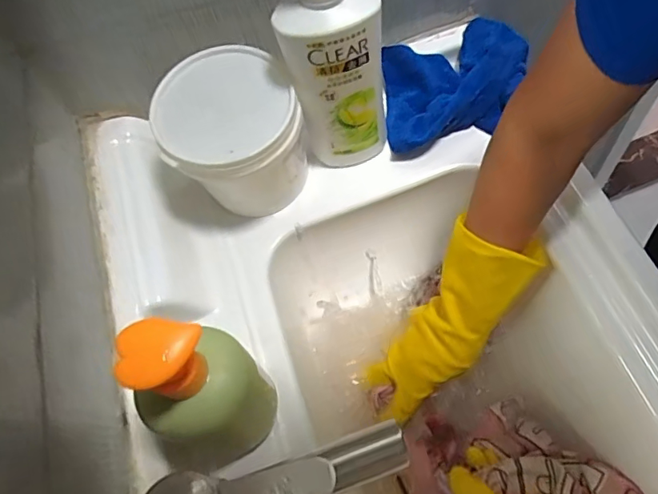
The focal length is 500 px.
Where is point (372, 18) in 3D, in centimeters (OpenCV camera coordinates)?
(3.6, -18.2, 39.0)

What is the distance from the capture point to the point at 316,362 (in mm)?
567

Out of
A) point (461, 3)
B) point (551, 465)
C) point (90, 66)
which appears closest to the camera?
point (551, 465)

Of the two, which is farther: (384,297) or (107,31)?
(384,297)

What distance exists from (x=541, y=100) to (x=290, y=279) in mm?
318

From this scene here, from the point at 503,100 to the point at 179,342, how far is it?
41.6 cm

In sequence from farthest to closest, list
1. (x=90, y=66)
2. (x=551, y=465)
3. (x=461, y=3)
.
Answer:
(x=461, y=3)
(x=90, y=66)
(x=551, y=465)

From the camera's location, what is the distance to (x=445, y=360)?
48.7 cm

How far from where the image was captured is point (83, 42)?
47.3cm

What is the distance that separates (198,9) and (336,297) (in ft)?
1.070

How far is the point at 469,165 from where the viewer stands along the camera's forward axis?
528 mm

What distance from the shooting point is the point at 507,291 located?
44.3cm

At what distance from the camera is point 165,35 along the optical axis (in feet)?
1.601

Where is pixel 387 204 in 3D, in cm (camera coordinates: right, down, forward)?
(6.5, -4.6, 53.5)

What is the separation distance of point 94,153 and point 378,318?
338mm

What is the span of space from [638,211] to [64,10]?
72.2 cm

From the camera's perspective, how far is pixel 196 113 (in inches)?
17.82

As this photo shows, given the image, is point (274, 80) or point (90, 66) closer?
point (274, 80)

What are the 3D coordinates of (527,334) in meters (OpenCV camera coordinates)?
(0.222, 0.098, 0.537)

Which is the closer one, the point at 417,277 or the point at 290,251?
the point at 290,251

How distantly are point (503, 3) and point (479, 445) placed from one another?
1.620 ft

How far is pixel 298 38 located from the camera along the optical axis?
38.6cm

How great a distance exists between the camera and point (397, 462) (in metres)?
0.309
